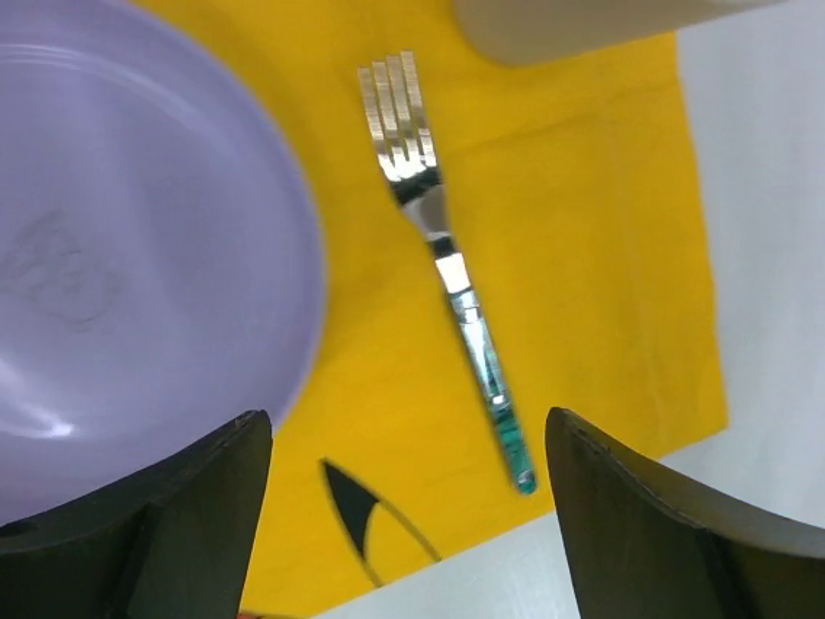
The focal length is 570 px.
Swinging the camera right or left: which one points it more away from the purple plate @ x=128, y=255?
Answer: right
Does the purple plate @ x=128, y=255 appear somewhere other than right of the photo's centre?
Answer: yes
